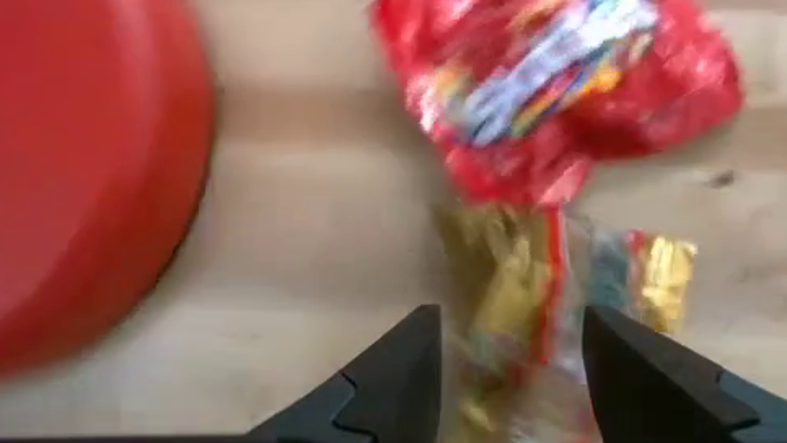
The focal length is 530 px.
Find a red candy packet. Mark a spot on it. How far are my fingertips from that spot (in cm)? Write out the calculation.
Where the fingertips would meet: pixel (517, 327), depth: about 10.9 cm
Red candy packet: pixel (562, 61), depth: about 12.5 cm
Ahead = object depth - fingertip depth = 12.5 - 10.9 = 1.6 cm
Right of the fingertips: about 1.2 cm
Down from the fingertips: about -6.0 cm
Total distance = sqrt(ahead^2 + right^2 + down^2) = sqrt(1.6^2 + 1.2^2 + (-6.0)^2) = 6.3 cm
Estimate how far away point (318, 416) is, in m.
0.061
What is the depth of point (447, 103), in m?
0.126
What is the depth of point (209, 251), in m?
0.146
